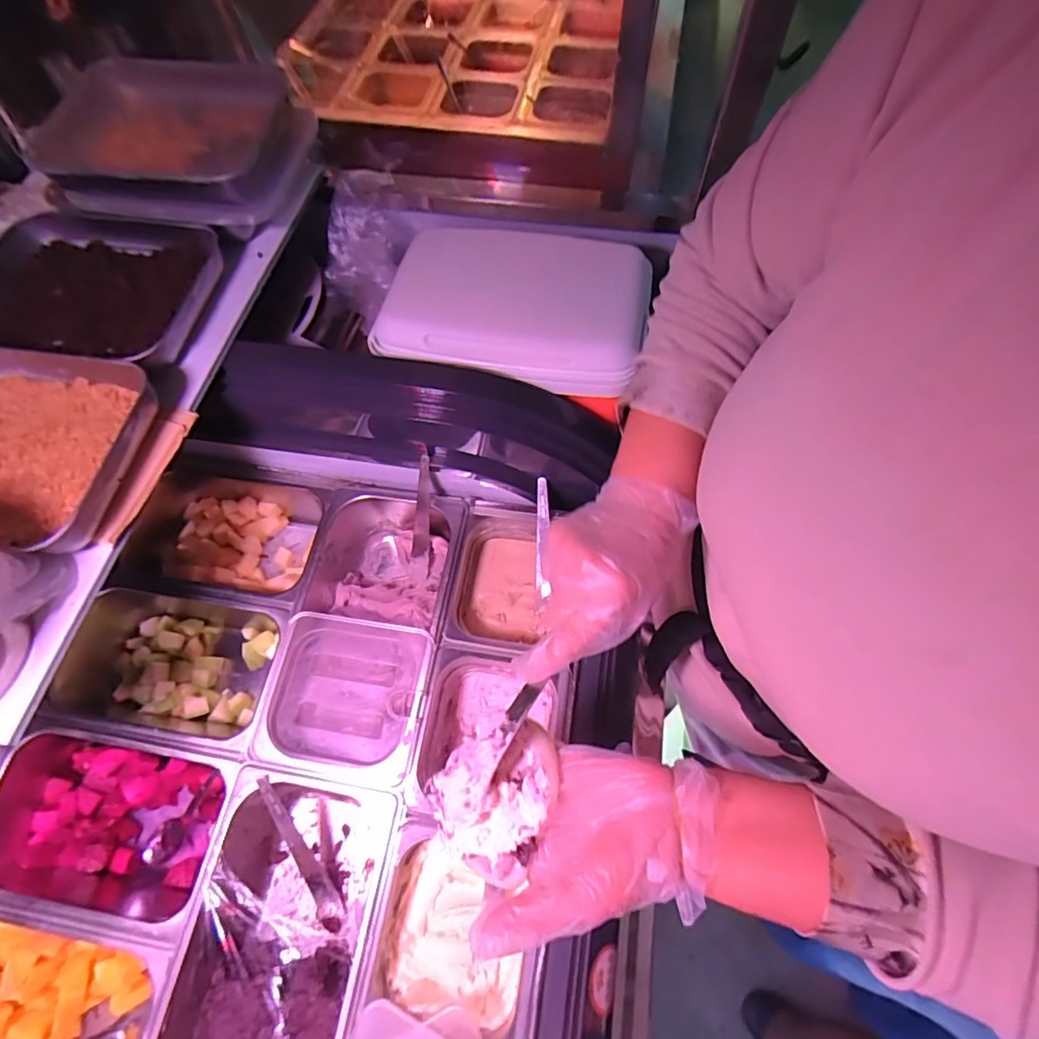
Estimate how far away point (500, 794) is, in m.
0.34
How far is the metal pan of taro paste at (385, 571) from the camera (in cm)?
67.5
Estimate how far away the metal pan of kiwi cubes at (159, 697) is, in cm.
63.7
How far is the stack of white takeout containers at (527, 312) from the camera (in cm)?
62.6
